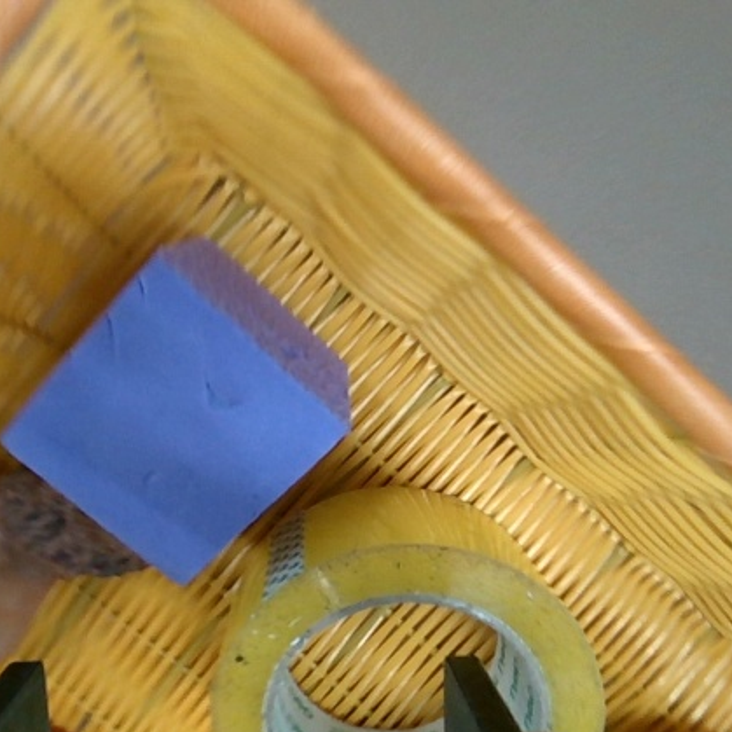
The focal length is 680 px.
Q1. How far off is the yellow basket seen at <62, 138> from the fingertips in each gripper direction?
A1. left by 4.8 centimetres / up by 13.0 centimetres / forward by 2.3 centimetres

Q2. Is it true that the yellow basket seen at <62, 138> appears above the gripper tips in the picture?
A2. yes

